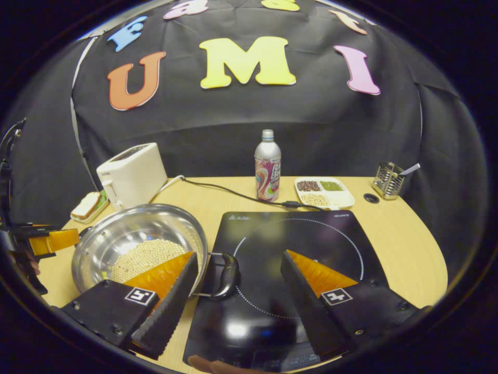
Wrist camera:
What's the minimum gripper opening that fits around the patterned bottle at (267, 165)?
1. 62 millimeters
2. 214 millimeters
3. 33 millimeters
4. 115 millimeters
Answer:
1. 62 millimeters
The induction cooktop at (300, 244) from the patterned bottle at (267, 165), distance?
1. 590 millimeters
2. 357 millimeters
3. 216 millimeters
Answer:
3. 216 millimeters
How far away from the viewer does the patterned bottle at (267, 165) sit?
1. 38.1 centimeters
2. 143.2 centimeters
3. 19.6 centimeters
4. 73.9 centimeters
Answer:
1. 38.1 centimeters
